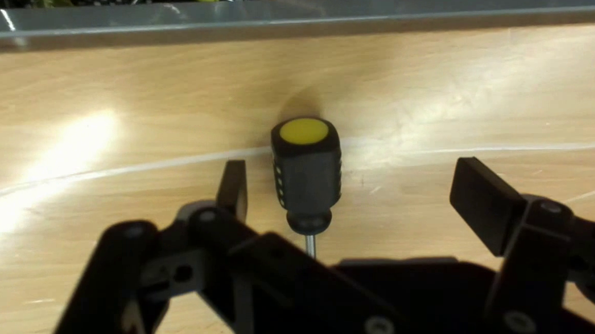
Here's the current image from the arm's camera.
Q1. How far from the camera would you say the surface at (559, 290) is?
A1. 7.7 cm

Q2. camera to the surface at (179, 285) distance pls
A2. 10.6 cm

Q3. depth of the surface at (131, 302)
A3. 8.3 cm

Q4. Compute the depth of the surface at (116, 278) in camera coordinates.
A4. 8.7 cm

